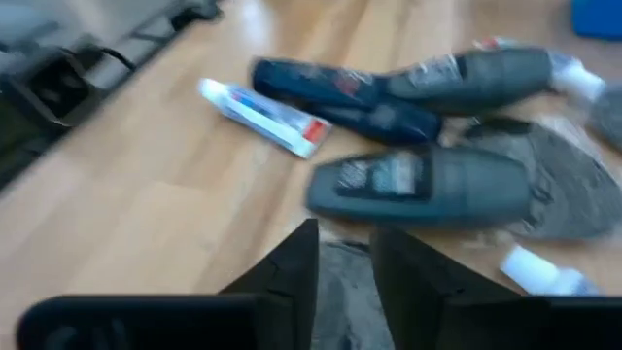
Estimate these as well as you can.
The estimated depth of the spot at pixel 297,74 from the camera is 9.0 inches.
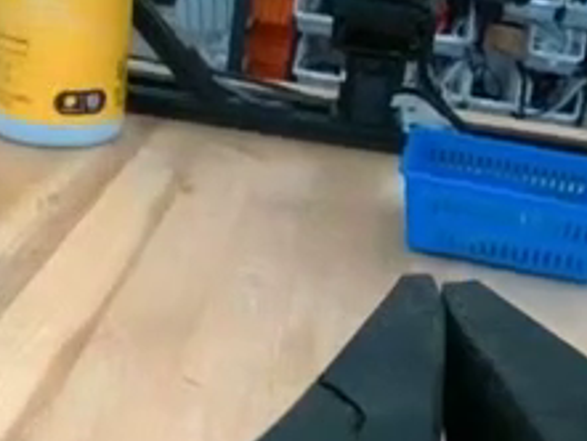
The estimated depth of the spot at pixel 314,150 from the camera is 28.4 inches.
